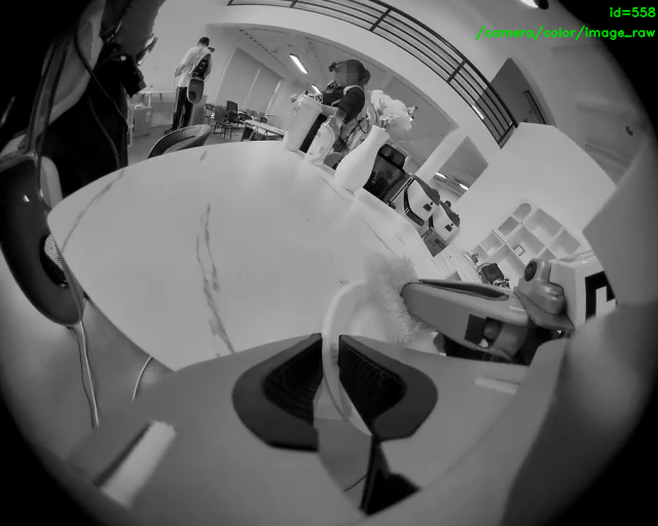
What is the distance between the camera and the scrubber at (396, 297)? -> The camera is 13.2 cm from the scrubber at (396, 297).
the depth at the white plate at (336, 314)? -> The depth is 14.0 cm.
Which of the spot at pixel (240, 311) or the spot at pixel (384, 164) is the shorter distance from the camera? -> Going with the spot at pixel (240, 311).
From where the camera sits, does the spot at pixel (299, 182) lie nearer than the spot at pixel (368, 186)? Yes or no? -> Yes
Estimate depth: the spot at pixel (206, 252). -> Roughly 11.0 cm from the viewpoint.
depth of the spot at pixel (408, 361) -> It's 6.5 cm away.
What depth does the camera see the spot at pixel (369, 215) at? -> I'd say 39.9 cm.
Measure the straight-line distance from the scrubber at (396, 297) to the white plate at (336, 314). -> They're about 5.7 cm apart.
